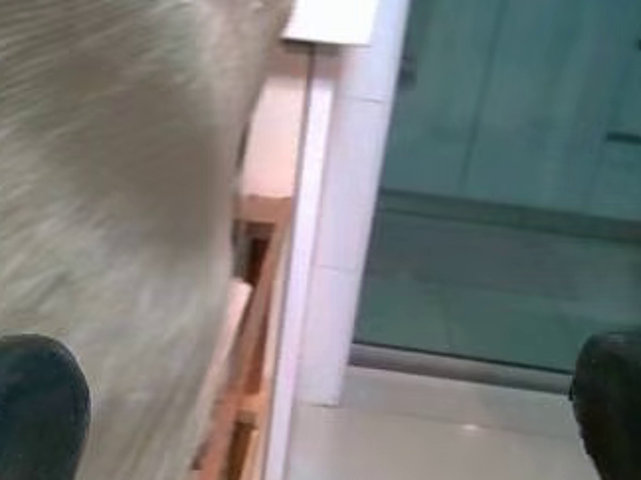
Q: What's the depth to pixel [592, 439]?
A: 10 centimeters
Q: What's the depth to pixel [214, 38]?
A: 23 centimeters
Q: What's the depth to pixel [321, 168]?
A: 67 centimeters
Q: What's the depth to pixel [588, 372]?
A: 10 centimeters
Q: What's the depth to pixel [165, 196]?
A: 22 centimeters
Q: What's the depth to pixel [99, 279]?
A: 18 centimeters
